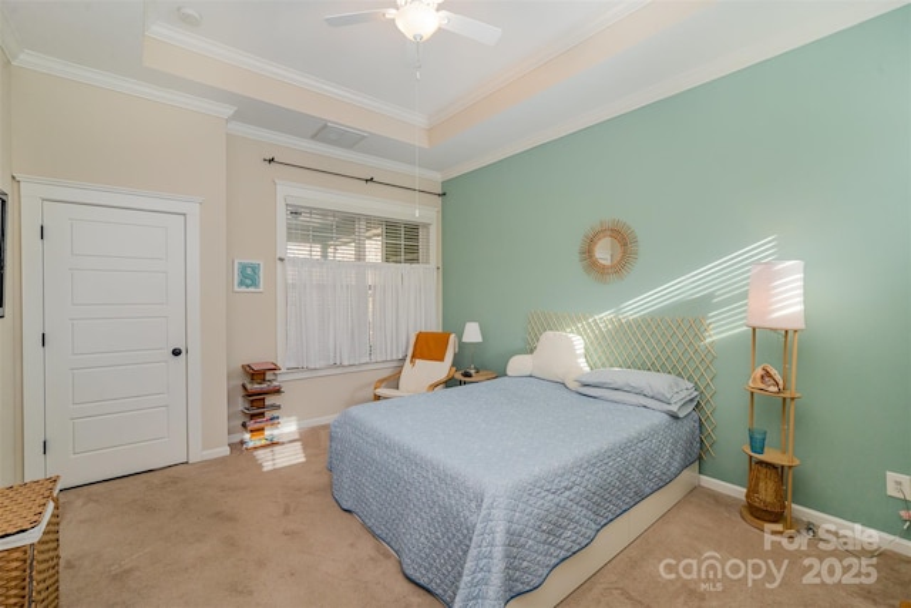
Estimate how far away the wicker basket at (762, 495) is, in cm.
219.7
